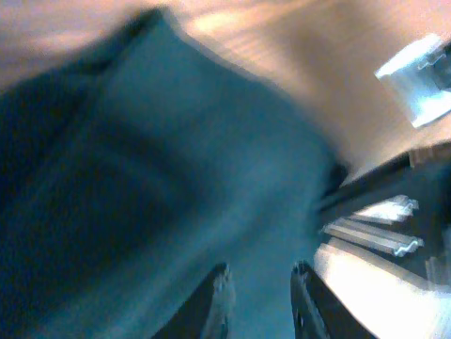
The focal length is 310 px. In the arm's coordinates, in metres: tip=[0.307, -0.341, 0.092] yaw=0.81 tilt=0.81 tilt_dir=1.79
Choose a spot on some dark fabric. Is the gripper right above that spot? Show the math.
Dark fabric: pixel (179, 183)
Where the gripper would land: (175, 254)
Error right in the picture ≈ 0.001 m
Error up in the picture ≈ 0.042 m
Picture right, in the arm's axes = (cos(yaw), sin(yaw)) = (cos(0.81), sin(0.81)) = (0.689, 0.724)
Picture up, in the arm's axes = (-sin(yaw), cos(yaw)) = (-0.724, 0.689)
Move = error right · picture right + error up · picture up = 0.001 · (0.689, 0.724) + 0.042 · (-0.724, 0.689) = (-0.030, 0.030) m
New position = tip + move = (0.307, -0.341) + (-0.030, 0.030) = (0.277, -0.311) m
Distance to move = √((-0.030)² + 0.030²) = 0.042 m
Lined up (within 0.02 m)? 0.042 ≥ 0.02, so no
